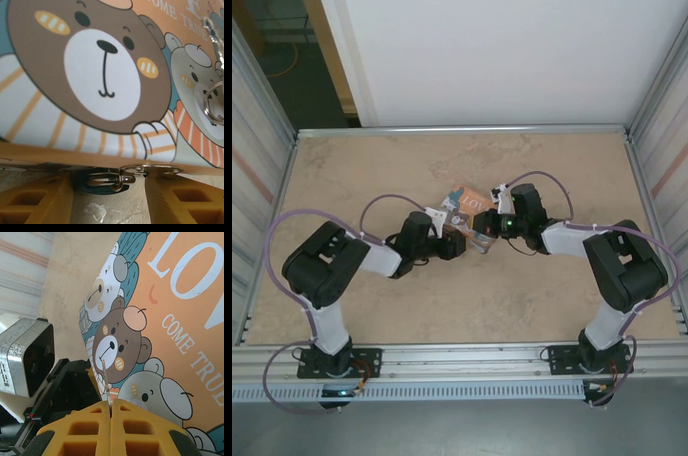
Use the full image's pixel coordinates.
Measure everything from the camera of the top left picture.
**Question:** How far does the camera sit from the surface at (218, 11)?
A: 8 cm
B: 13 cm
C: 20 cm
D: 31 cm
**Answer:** B

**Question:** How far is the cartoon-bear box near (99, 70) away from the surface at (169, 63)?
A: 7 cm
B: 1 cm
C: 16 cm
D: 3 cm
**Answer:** D

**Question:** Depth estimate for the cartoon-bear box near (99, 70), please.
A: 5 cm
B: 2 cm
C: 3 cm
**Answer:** A

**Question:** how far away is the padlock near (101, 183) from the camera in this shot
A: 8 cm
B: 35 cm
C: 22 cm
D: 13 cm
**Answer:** A

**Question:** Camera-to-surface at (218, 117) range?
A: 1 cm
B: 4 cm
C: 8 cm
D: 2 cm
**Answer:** C

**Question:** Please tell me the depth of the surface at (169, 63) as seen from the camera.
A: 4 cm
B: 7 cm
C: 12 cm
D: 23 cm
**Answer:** B

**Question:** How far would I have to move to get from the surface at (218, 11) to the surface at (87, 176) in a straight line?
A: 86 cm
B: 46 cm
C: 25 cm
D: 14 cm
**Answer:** D

